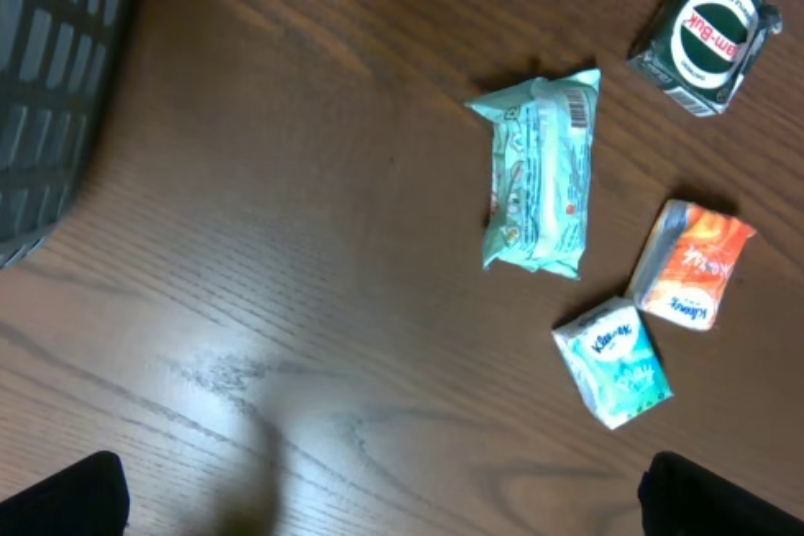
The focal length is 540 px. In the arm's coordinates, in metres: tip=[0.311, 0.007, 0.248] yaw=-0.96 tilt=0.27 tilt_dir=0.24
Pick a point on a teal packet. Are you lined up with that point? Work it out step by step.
Teal packet: at (542, 112)
Spot straight below the gripper: (339, 269)
Offset right in the image ≈ 0.114 m
Offset up in the image ≈ 0.095 m
Image right, in the arm's axes = (cos(yaw), sin(yaw)) = (cos(-0.96), sin(-0.96)) = (0.574, -0.819)
Image up, in the arm's axes = (-sin(yaw), cos(yaw)) = (0.819, 0.574)
Move = offset right × image right + offset up × image up = 0.114 × (0.574, -0.819) + 0.095 × (0.819, 0.574) = (0.143, -0.039) m
Goal = tip + move = (0.311, 0.007) + (0.143, -0.039) = (0.454, -0.032) m
Length of the move = √(0.143² + (-0.039)²) = 0.148 m
Lined up (within 0.02 m)? 0.148 ≥ 0.02, so no
